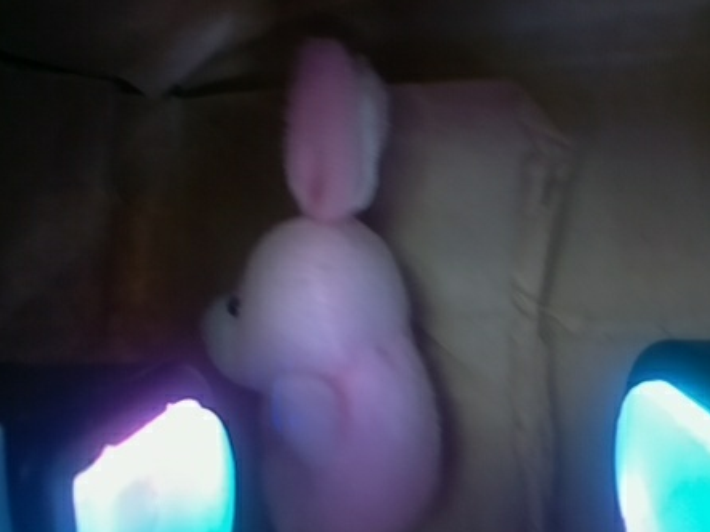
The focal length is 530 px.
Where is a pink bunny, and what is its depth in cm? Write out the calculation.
Location: (316, 338)
Edge pixels: (207, 331), (406, 298)
Apparent span = sqrt((406 - 207)^2 + (331 - 298)^2) = 202 px
True span: about 3.8 cm
Depth = focal length * true span / apparent span = 530 * 3.8 / 202 = 10.0 cm
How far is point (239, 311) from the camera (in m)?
0.097
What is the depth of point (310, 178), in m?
0.098
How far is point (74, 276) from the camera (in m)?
0.108
